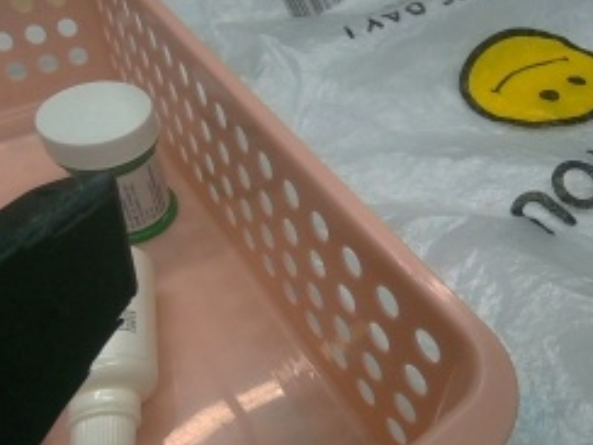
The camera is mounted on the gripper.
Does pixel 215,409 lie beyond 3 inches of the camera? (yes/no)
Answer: Yes
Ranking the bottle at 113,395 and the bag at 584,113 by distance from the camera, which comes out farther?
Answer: The bag, by depth.
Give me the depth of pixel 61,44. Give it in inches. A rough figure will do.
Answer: 11 inches.
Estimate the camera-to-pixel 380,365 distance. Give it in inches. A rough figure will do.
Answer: Looks like 6 inches.
